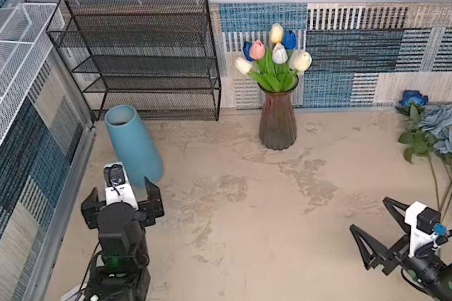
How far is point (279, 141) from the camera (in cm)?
110.5
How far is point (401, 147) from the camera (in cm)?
113.6
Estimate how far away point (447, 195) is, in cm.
104.7
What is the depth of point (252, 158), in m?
1.129
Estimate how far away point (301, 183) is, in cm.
107.9
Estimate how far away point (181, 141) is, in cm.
116.9
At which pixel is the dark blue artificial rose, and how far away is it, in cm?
(410, 97), 121.0 cm
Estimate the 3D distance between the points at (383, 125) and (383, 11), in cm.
31.8
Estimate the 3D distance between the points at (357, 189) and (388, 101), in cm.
36.3
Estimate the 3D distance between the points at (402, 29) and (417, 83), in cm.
20.8
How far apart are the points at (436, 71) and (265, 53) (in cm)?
53.7
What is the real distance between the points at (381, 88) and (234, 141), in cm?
45.7
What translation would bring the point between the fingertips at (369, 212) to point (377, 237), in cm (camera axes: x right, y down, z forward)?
0.0, 3.3, -6.4
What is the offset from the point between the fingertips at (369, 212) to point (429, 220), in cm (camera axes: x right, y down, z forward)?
6.6, -0.6, -12.8
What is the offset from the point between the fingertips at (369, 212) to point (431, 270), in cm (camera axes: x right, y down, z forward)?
8.7, 8.5, -7.7
